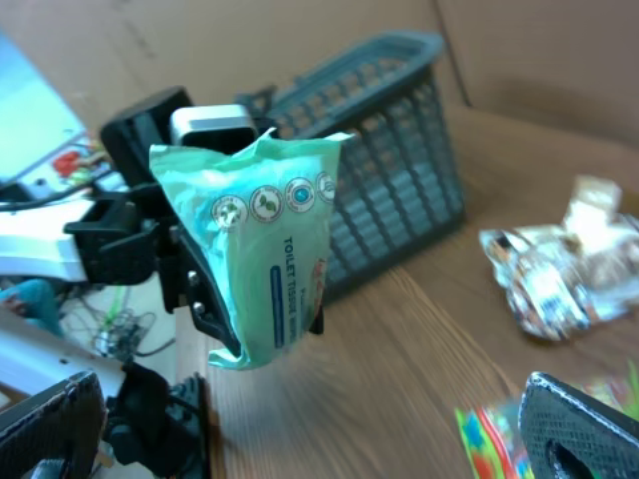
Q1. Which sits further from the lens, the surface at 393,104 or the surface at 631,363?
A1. surface at 393,104

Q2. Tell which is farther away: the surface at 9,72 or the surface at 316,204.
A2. surface at 9,72

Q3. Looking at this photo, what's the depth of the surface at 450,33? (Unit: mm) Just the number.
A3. 991

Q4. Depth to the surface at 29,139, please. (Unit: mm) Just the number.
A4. 3133

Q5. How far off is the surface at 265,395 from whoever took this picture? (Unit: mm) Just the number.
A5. 612

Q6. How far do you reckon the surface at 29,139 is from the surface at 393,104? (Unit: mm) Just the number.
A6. 3482

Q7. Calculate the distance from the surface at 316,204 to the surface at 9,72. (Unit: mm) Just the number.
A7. 3684

